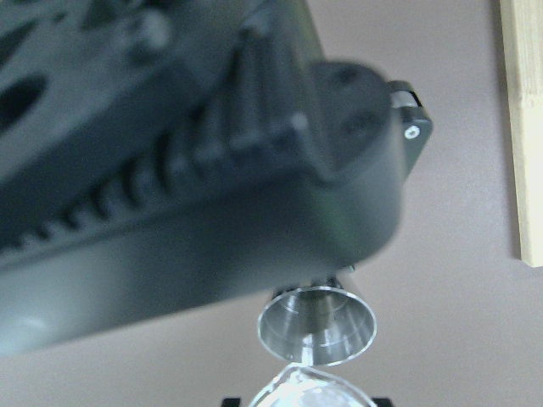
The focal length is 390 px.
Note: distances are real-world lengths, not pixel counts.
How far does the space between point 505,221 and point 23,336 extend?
36.8 centimetres

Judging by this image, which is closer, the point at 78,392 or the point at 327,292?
the point at 327,292

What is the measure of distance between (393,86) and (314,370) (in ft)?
0.396

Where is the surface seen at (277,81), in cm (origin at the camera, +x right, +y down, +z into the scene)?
(0.1, -2.3, 7.4)

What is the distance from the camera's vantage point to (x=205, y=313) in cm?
38.2

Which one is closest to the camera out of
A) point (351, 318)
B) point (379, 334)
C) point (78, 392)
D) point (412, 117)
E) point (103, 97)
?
point (103, 97)

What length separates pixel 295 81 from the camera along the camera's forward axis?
0.246 ft

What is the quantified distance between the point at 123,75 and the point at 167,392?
16.28 inches

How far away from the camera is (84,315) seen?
0.091 metres

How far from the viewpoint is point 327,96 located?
0.276 feet

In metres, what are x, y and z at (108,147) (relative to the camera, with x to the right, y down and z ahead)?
(-0.029, -0.010, 0.069)

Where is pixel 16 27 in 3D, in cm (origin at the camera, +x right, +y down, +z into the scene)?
(-5.3, -3.6, 8.1)

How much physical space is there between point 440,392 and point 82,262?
416 millimetres

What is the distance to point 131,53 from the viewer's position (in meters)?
0.066

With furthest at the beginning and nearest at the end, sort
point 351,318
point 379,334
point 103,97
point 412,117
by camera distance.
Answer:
point 379,334 → point 351,318 → point 412,117 → point 103,97

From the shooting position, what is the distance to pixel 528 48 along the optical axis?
0.974 ft

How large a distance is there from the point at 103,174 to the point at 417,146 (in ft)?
0.375

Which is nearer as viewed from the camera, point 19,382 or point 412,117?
point 412,117

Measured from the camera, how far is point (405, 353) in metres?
0.383

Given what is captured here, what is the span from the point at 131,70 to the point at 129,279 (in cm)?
4.4

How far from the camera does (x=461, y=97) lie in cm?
32.4

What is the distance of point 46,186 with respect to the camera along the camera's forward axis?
0.069 m

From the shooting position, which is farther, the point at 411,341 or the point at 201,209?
the point at 411,341
